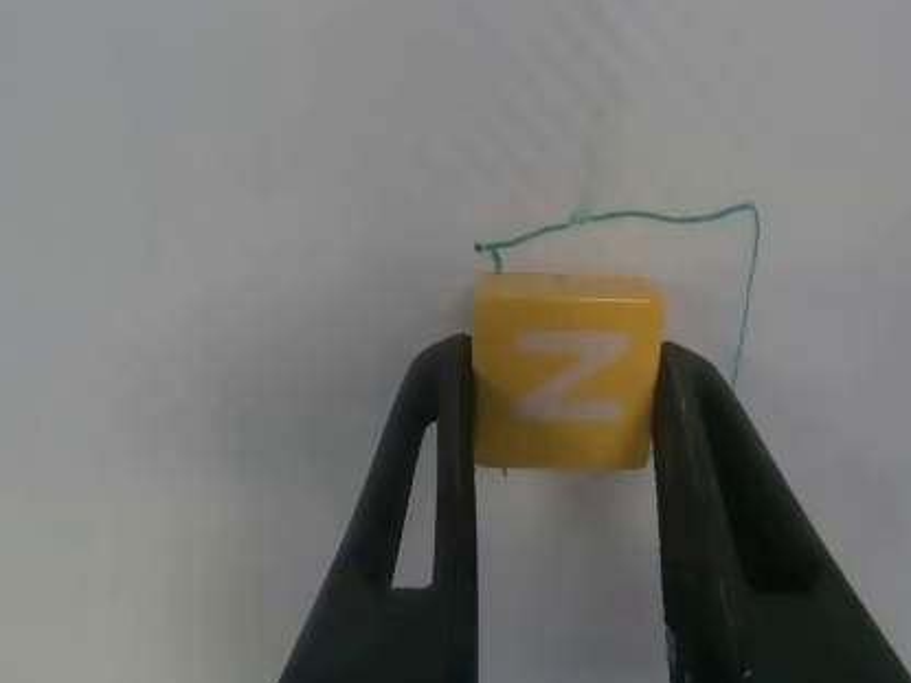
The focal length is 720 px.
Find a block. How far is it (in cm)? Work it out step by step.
Pixel: (569, 330)
Edges: (564, 466), (570, 275)
Apparent span = √((570 − 564)² + (466 − 275)²) = 191 px
Physical span ≈ 3.2 cm
Distance from the camera = focal length × physical span ÷ apparent span = 720 × 3.2 ÷ 191 = 12.1 cm
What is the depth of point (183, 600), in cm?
15.7
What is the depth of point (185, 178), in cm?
12.0
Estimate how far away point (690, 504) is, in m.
0.09
